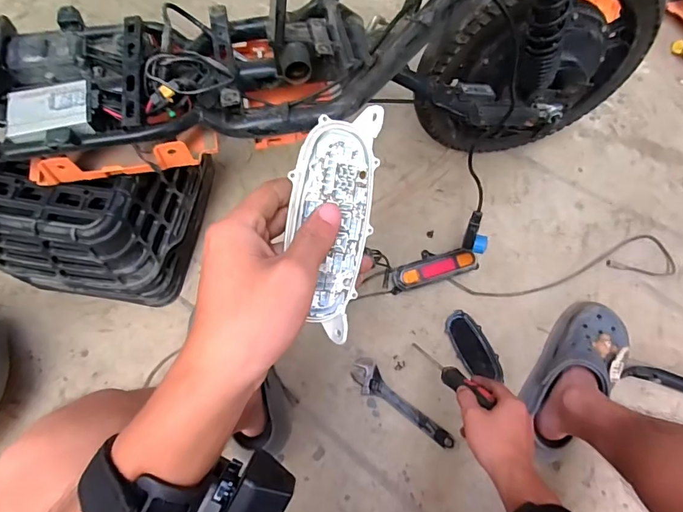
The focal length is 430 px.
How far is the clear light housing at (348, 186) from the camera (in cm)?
28.3
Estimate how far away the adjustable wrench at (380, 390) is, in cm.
69.5
